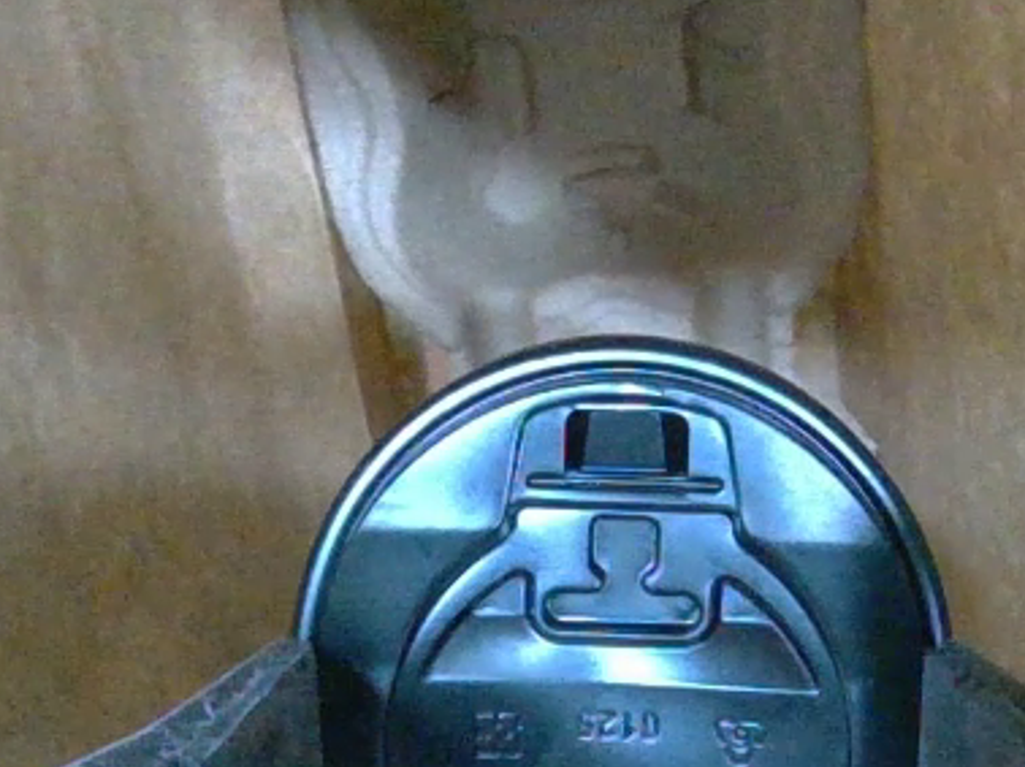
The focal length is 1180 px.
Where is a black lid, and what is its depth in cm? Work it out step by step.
Location: (625, 619)
Endpoints: (298, 619), (914, 719)
Size in pixels = √((914 - 298)² + (719 - 619)²) = 624 px
Physical size ≈ 7.4 cm
Distance from the camera = focal length · physical size / size in pixels = 1180 · 7.4 / 624 = 14.0 cm
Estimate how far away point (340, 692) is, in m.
0.14
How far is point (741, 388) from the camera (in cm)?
14.1
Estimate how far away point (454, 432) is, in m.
0.14
